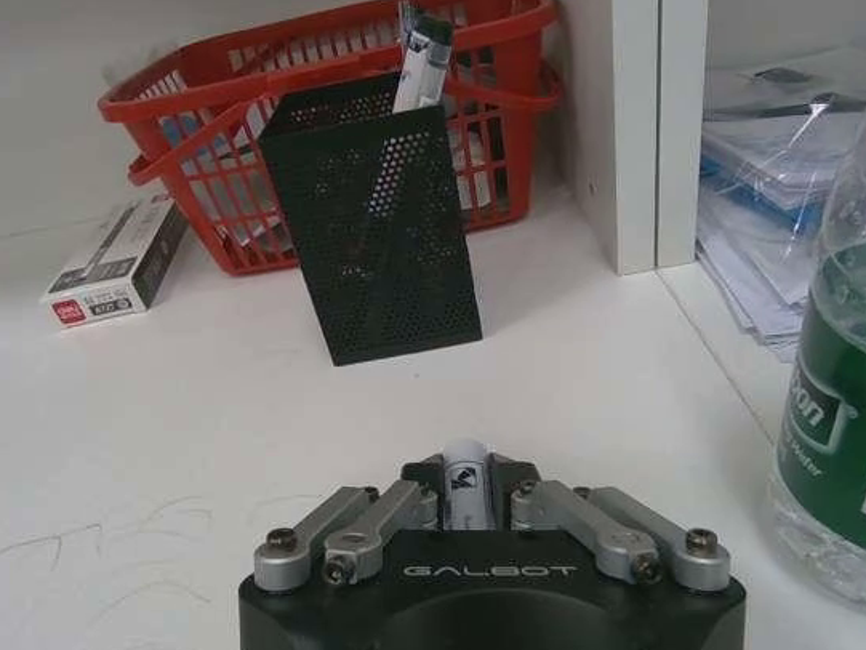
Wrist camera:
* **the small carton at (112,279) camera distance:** 14.6in.
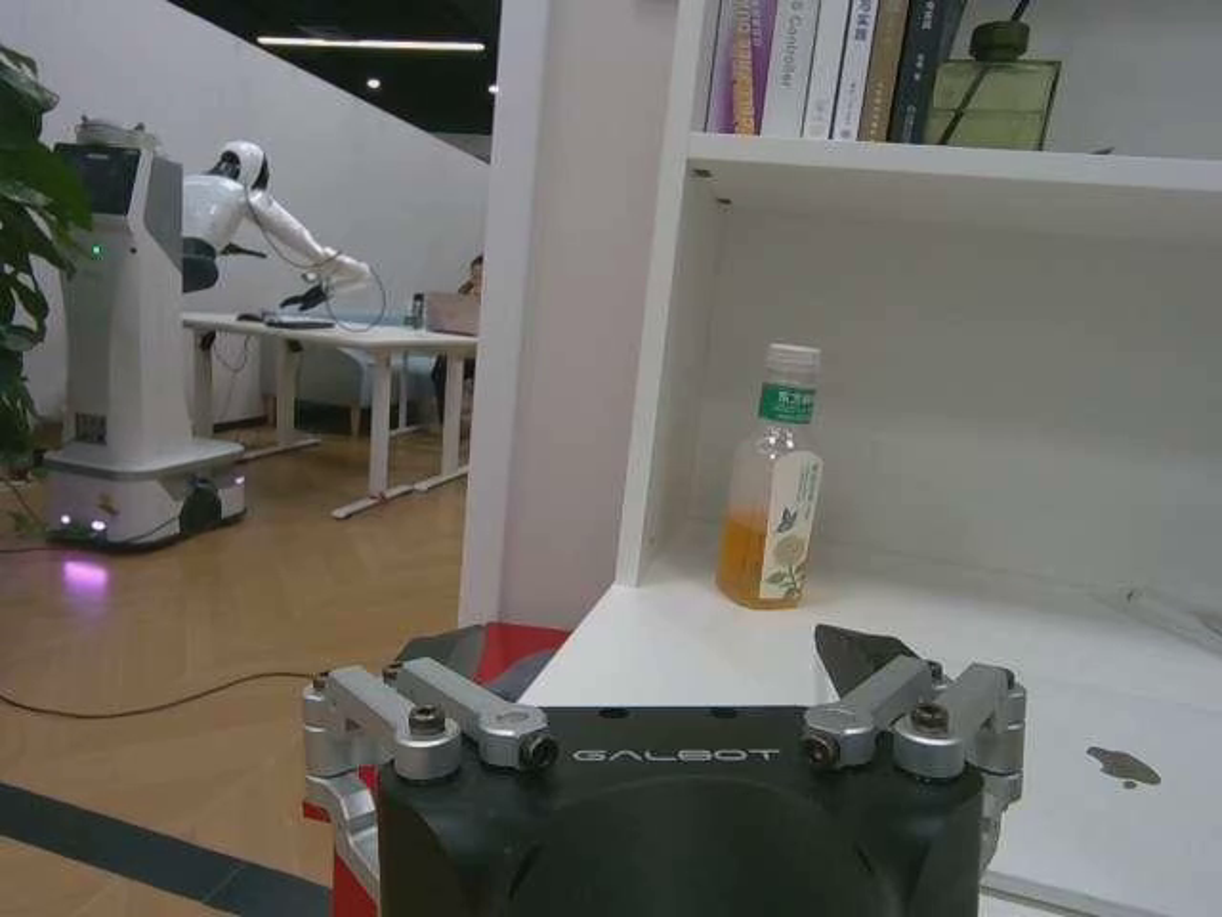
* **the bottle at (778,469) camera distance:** 22.0in.
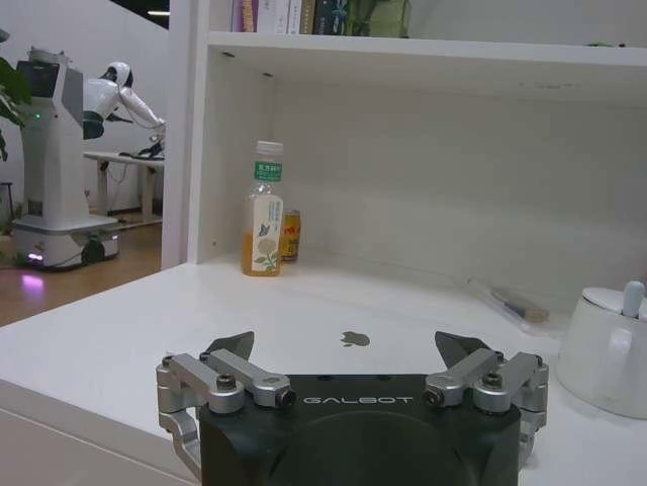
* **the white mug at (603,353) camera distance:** 14.0in.
